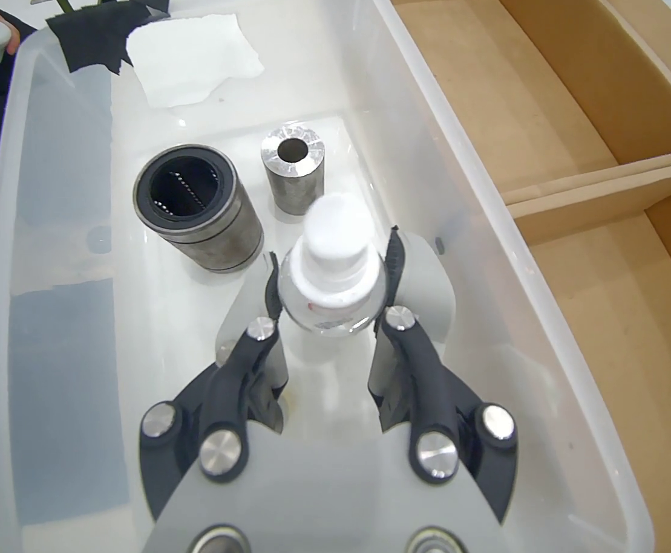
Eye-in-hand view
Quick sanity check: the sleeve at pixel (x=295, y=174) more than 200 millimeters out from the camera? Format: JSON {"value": false}
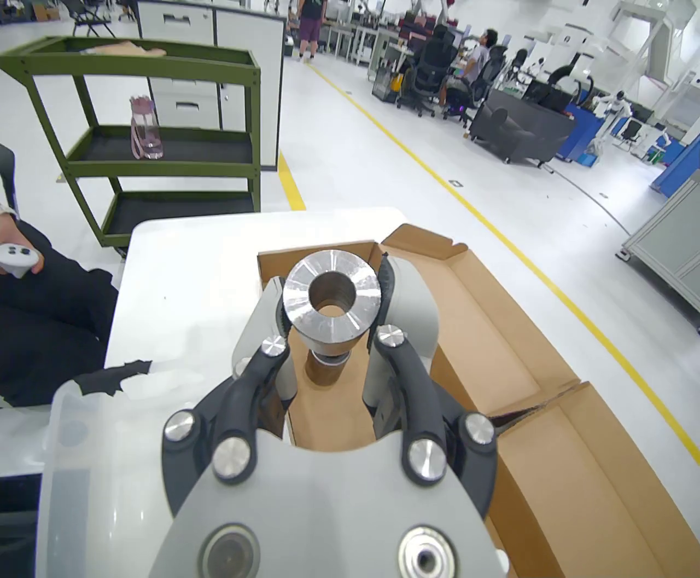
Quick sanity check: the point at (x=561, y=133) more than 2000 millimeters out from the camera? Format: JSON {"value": true}
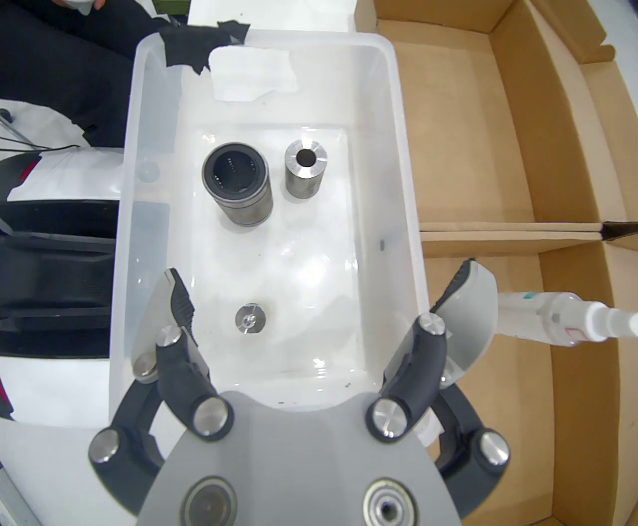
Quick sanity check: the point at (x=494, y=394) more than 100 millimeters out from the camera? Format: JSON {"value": true}
